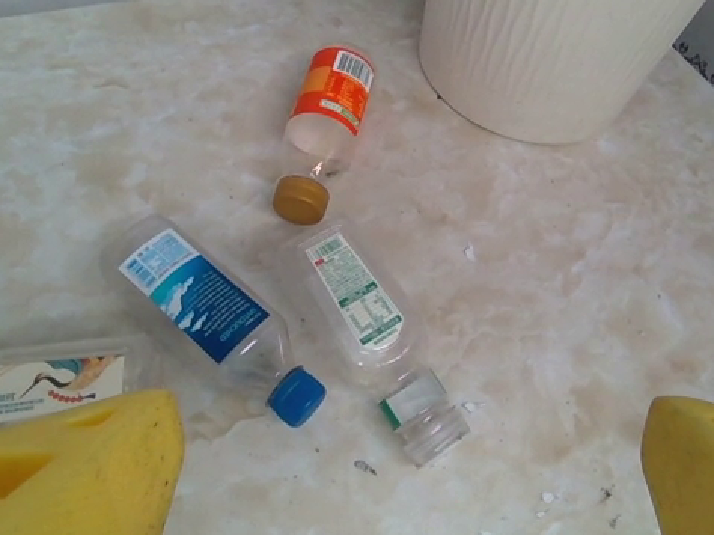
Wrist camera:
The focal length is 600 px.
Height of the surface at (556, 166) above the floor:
0 inches
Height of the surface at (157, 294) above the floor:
2 inches
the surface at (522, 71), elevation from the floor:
3 inches
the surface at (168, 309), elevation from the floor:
2 inches
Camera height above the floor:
15 inches
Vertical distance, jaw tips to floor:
12 inches
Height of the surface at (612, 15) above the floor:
6 inches
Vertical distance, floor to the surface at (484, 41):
4 inches
